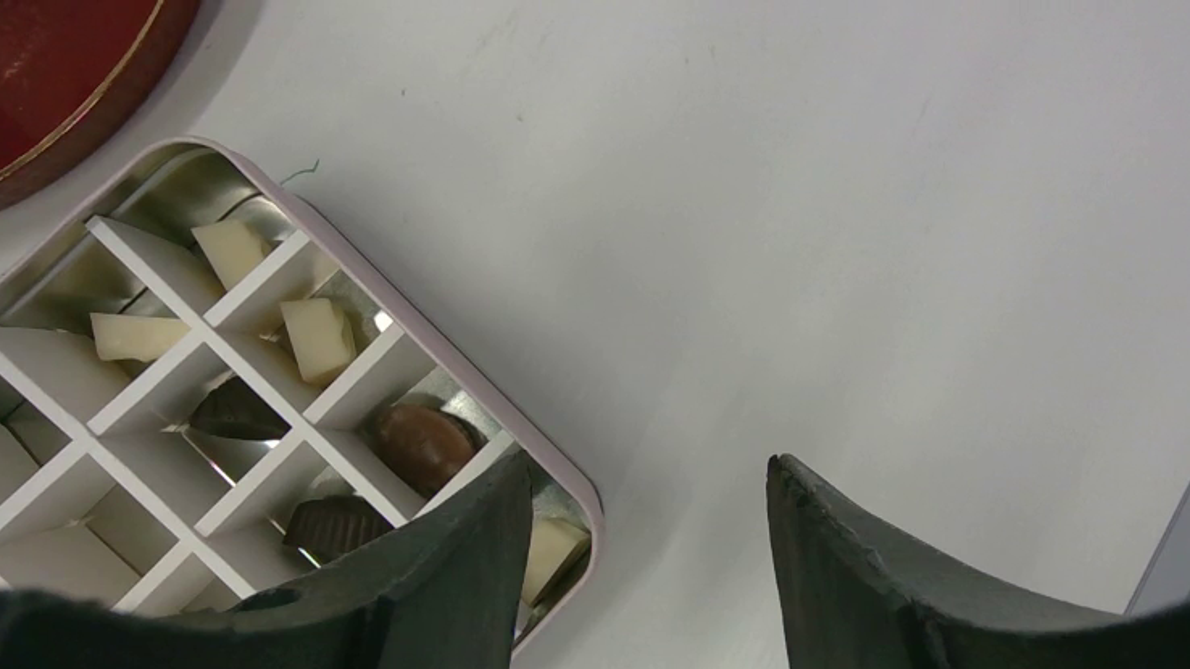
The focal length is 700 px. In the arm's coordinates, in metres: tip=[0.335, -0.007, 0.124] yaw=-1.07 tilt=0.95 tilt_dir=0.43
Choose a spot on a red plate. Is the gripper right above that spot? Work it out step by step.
Red plate: at (71, 55)
Where the gripper would land: (621, 451)
Gap right in the image ≈ -0.198 m
Gap up in the image ≈ 0.142 m
Image right, in the arm's axes = (cos(yaw), sin(yaw)) = (cos(-1.07), sin(-1.07)) = (0.480, -0.877)
Image up, in the arm's axes = (-sin(yaw), cos(yaw)) = (0.877, 0.480)
Move = gap right × image right + gap up × image up = -0.198 × (0.480, -0.877) + 0.142 × (0.877, 0.480) = (0.029, 0.242) m
Goal = tip + move = (0.335, -0.007) + (0.029, 0.242) = (0.364, 0.235) m
Distance to move = √(0.029² + 0.242²) = 0.244 m
Lined up (within 0.02 m)? 0.244 ≥ 0.02, so no
